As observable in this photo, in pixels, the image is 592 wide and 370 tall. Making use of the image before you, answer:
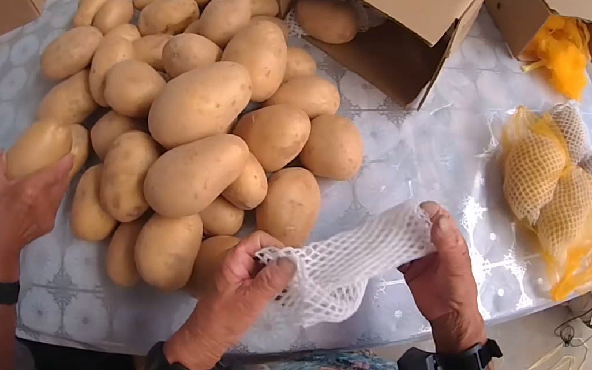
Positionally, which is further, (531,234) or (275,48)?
(531,234)

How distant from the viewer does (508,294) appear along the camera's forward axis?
438mm

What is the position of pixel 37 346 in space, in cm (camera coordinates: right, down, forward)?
(-42.8, 27.8, 43.0)

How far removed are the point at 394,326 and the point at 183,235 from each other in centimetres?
28.4

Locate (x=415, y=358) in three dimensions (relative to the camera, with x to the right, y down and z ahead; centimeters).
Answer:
(12.1, 17.5, 31.4)

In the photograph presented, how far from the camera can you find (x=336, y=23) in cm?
51.5

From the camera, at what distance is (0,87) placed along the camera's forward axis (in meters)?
0.51

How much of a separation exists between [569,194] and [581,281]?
6.31 inches

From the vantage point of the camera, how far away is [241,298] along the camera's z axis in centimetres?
28.6

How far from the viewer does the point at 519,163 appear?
452mm

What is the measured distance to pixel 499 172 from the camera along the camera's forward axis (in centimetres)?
49.6

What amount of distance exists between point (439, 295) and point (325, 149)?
0.22 m

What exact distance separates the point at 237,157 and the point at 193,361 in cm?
20.1

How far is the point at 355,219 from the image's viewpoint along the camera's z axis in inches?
18.57

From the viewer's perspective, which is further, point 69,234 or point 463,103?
point 463,103

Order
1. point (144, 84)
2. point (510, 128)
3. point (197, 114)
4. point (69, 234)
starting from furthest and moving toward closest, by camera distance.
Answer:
point (510, 128)
point (69, 234)
point (144, 84)
point (197, 114)

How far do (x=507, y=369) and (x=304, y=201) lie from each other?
123.1 cm

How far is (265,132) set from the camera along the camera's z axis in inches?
16.07

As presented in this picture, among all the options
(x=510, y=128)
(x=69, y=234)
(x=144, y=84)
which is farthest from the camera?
(x=510, y=128)

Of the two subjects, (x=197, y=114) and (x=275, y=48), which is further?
(x=275, y=48)

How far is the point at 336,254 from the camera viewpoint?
324mm

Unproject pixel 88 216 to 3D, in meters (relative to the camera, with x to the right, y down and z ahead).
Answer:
(-0.258, 0.042, 0.389)

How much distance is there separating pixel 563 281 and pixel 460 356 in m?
0.27
